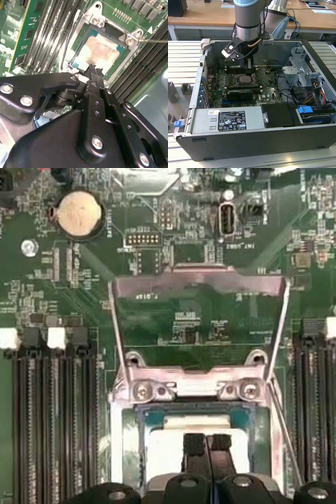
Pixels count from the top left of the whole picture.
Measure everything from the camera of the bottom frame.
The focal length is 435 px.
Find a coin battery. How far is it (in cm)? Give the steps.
Location: (79, 212)
Edges: (62, 196), (99, 233)
Apparent size = √((99 - 62)² + (233 - 196)²) = 52 px
True size ≈ 2.3 cm
Distance from the camera = focal length × true size / apparent size = 435 × 2.3 / 52 = 19.2 cm
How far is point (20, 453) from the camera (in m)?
0.19
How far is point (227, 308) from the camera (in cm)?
19.5
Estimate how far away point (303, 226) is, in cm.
19.7
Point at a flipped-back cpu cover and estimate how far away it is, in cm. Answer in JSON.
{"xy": [197, 277], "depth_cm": 19.4}
